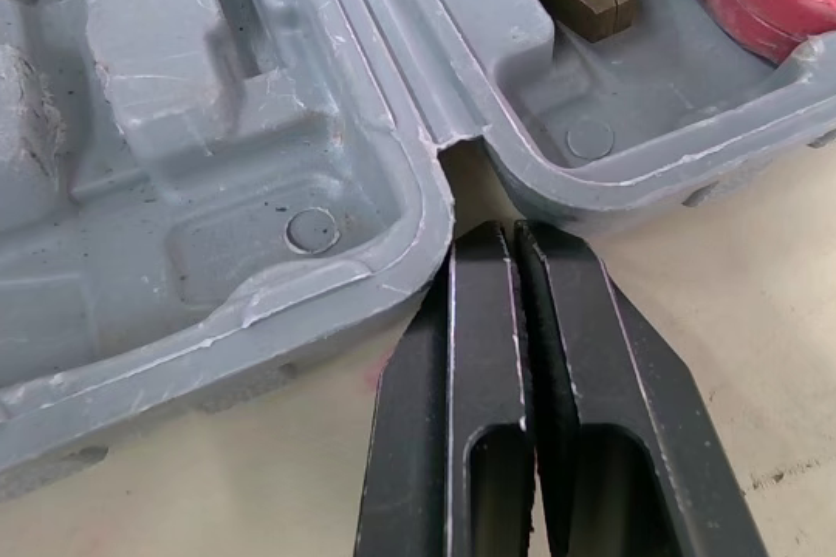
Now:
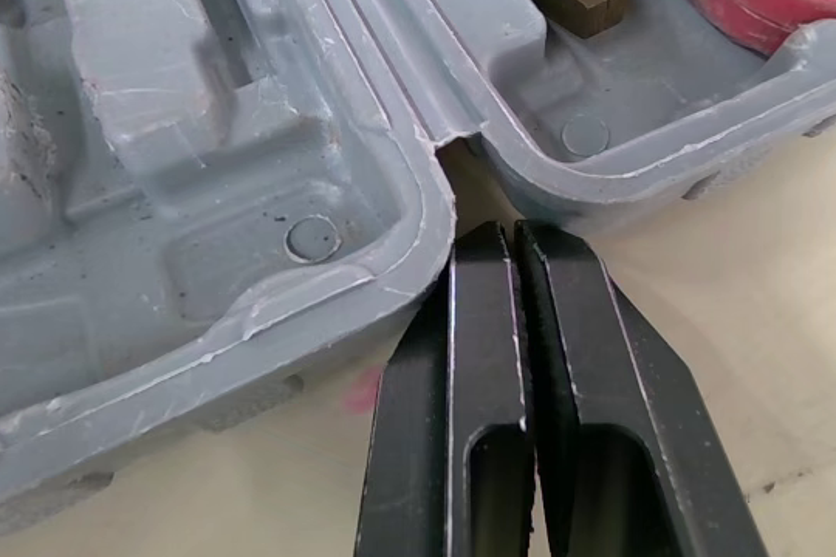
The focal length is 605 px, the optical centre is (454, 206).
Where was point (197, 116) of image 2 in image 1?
[206, 105]
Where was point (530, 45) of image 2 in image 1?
[537, 49]
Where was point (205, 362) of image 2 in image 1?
[204, 347]
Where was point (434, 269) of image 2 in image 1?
[430, 269]
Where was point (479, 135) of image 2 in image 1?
[481, 138]
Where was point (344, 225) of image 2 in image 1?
[343, 218]
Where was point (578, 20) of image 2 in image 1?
[586, 25]
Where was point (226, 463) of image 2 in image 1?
[222, 445]
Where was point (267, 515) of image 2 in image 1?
[259, 498]
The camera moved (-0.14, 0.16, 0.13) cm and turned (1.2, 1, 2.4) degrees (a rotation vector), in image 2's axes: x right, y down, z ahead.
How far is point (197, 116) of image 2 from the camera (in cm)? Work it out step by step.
Match in image 1: (206, 105)
Lens distortion: small
Without the rotation = (206, 105) rotated by (-1.2, -1, -2.4) degrees = (191, 128)
Parallax in y = 128 - 116 = 12 px
Pixels from centre = 128 - 206 = -78 px
Depth = (focal length · move down - pixels from centre · move ahead) / parallax = (605 · 0.16 - (-78) · 0.13) / 12 = (96.8 - (-10.14)) / 12 = 106.94 / 12 = 8.9 cm
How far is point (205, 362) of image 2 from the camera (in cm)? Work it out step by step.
Match in image 1: (204, 347)
Lens distortion: small
Without the rotation = (204, 347) rotated by (-1.2, -1, -2.4) degrees = (197, 372)
Parallax in y = 372 - 362 = 10 px
Pixels from centre = 372 - 206 = 166 px
Depth = (focal length · move down - pixels from centre · move ahead) / parallax = (605 · 0.16 - 166 · 0.13) / 10 = (96.8 - 21.58) / 10 = 75.22 / 10 = 7.5 cm
